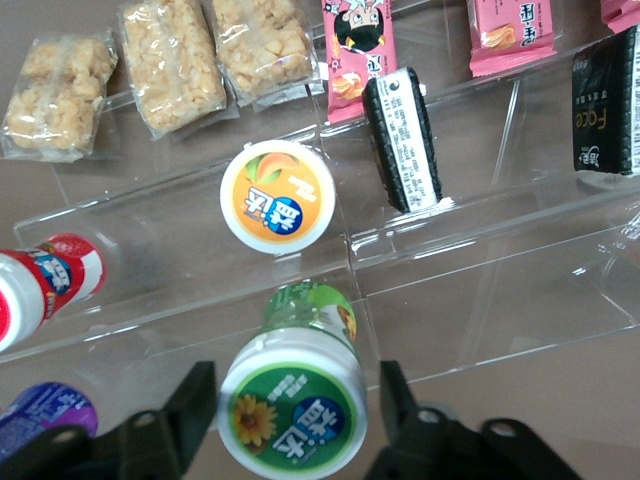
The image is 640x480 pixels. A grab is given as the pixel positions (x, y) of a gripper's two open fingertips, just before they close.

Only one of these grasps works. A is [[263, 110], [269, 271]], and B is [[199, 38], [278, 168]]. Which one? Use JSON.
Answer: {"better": "A", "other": "finger_hits_object"}

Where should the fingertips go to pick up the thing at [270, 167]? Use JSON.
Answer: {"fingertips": [[249, 129], [321, 252]]}

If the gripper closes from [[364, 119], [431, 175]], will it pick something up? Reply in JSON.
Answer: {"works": false, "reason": "too_narrow"}

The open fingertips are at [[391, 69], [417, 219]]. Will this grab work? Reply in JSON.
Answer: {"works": true}

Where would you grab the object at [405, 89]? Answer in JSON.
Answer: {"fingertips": [[355, 161], [440, 134]]}

